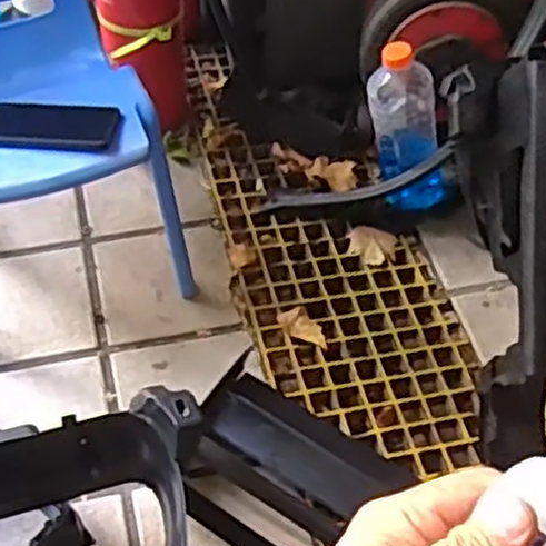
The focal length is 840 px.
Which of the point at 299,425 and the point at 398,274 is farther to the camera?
the point at 398,274

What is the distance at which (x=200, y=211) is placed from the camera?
4.502 ft

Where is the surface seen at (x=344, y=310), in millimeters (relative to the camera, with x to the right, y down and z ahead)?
(104, 56, 1245)

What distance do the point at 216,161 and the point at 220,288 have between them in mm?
274

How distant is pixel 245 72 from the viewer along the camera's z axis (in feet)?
4.695

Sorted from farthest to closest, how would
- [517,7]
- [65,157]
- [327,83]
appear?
[327,83]
[517,7]
[65,157]

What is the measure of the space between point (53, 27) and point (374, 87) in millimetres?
457

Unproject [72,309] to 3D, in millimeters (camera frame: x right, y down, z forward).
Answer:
(-292, 54, 1220)

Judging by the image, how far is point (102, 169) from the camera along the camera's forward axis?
1028mm

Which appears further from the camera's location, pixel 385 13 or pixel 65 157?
pixel 385 13

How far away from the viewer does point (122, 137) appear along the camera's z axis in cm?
104.4

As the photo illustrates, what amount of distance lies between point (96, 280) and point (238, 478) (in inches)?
16.22

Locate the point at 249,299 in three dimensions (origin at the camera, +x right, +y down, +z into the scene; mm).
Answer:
(-35, 40, 1248)

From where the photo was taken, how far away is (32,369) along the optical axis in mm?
1141

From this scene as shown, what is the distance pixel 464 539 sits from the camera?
13.14 inches

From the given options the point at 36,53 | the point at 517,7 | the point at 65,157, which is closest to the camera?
the point at 65,157

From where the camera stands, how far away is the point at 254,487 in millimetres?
1005

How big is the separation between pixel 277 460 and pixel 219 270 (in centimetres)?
37.0

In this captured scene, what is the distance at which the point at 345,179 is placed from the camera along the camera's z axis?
1.403m

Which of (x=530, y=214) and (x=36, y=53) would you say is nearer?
(x=530, y=214)

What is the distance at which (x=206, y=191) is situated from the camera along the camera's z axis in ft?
4.564

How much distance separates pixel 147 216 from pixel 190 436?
583 mm

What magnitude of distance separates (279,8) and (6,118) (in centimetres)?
54.5
